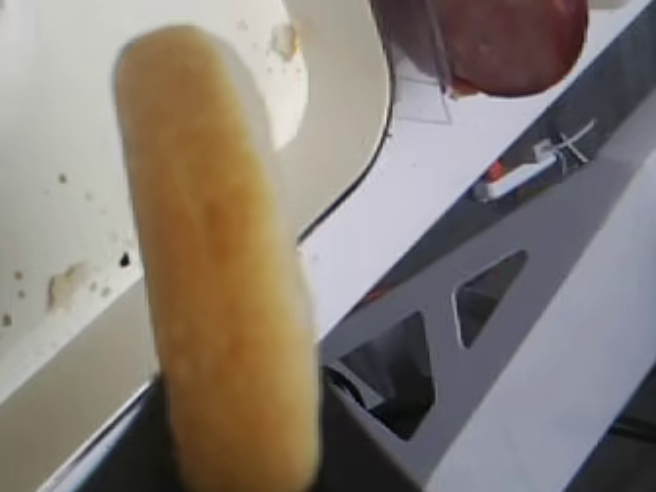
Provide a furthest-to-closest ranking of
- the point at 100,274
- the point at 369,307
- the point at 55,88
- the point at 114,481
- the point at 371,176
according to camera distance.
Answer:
the point at 369,307, the point at 371,176, the point at 100,274, the point at 55,88, the point at 114,481

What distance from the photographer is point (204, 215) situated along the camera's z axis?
9.3 cm

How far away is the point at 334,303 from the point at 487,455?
0.713 ft

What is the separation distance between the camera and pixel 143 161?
0.323 feet

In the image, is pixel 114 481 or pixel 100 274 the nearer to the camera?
pixel 114 481

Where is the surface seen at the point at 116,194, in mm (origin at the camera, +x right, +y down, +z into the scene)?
(-53, -13, 237)

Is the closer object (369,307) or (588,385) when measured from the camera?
(588,385)

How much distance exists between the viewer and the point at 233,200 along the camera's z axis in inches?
3.66

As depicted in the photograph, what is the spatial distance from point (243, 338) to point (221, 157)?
0.74 inches

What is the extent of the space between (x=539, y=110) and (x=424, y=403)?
207 mm

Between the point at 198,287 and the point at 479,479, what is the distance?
446 mm

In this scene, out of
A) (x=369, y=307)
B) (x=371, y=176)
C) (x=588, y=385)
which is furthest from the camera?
(x=369, y=307)

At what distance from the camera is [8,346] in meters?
0.226

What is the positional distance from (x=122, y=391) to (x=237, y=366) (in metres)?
0.147

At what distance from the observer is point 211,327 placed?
0.090 meters

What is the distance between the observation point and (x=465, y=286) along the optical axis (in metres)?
0.467

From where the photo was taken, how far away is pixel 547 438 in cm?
49.9

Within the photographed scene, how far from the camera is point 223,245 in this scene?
0.092 metres

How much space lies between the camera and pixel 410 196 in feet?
1.080

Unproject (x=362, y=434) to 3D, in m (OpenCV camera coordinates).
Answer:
(0.003, 0.019, 0.099)

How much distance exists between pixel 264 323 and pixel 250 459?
0.042 feet

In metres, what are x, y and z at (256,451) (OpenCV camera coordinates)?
(-0.007, 0.019, 0.090)
